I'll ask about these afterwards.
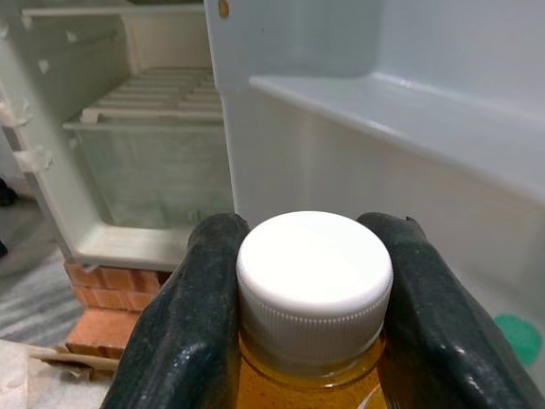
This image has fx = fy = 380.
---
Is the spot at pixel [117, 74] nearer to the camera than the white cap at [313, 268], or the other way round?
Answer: white cap at [313, 268]
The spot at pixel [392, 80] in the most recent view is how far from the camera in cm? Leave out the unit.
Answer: 28.7
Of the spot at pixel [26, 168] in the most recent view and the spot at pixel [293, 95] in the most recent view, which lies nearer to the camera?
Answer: spot at pixel [293, 95] in the most recent view
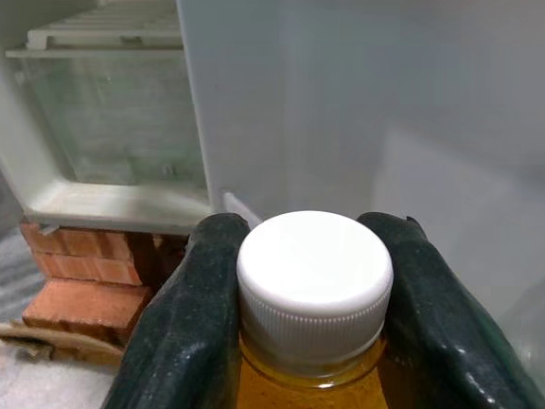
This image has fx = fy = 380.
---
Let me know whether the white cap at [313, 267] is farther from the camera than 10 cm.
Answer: no
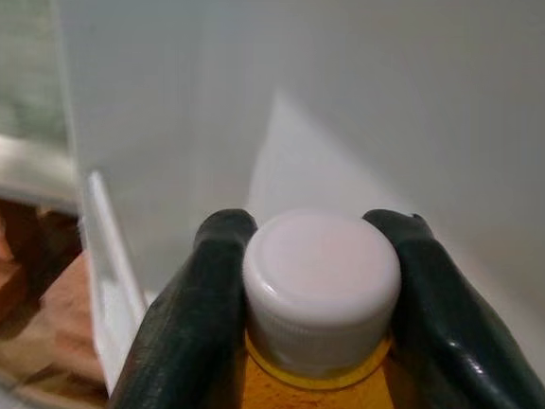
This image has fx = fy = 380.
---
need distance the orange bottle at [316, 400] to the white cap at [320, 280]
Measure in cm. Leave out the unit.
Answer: 2.4
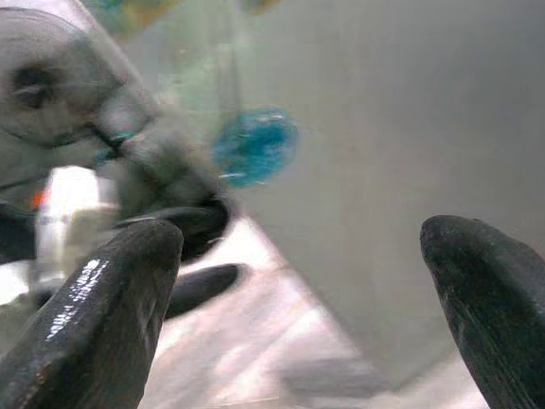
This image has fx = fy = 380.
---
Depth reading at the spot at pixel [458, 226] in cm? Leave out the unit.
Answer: 8.6
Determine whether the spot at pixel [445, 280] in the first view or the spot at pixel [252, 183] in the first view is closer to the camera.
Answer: spot at pixel [445, 280] in the first view
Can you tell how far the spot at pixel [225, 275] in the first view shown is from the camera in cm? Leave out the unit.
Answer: 6.8
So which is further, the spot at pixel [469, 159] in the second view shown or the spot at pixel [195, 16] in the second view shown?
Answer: spot at pixel [195, 16] in the second view shown
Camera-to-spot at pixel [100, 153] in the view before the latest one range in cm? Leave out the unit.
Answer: 23.6
